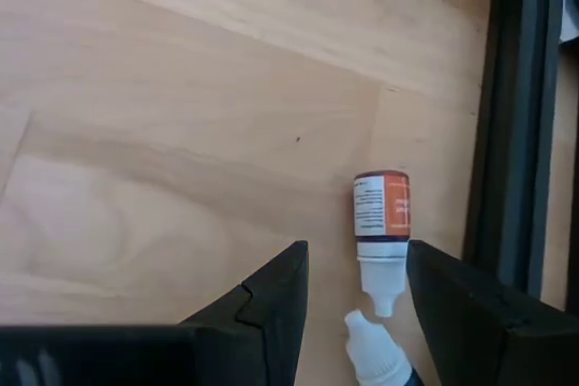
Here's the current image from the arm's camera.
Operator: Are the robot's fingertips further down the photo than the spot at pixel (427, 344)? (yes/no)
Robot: No.
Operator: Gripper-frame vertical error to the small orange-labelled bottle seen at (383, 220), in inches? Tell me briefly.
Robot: 0.3 inches up in the wrist view.
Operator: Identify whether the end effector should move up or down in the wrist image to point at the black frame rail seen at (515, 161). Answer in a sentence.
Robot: Move up in the image.
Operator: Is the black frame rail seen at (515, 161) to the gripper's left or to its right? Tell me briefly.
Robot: Right, as far as I can tell.
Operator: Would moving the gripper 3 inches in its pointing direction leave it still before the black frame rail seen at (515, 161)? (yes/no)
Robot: no
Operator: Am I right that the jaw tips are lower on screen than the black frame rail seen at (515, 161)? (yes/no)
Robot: Yes.
